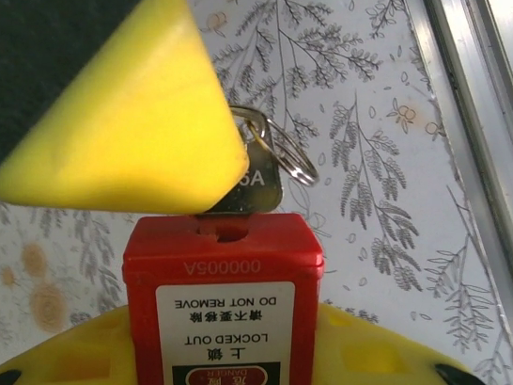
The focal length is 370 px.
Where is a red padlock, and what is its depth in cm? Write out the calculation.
Location: (224, 287)
Opposite edges: (131, 315), (316, 315)
Span in the image = 316 - 131 = 185 px
Actual span ≈ 3.6 cm
Depth = focal length * actual span / span in the image = 370 * 3.6 / 185 = 7.2 cm
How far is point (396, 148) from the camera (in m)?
0.196
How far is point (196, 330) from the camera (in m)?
0.071
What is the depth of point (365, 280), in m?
0.203
